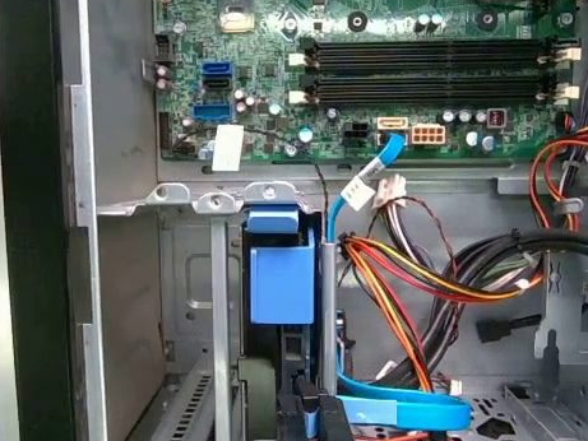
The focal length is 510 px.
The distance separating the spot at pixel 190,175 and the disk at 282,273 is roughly 162 mm.
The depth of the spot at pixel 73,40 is 153 mm.
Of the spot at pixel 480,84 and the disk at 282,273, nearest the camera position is the disk at 282,273.
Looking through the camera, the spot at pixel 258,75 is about 301 mm away.
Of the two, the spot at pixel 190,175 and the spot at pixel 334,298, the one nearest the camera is the spot at pixel 334,298.
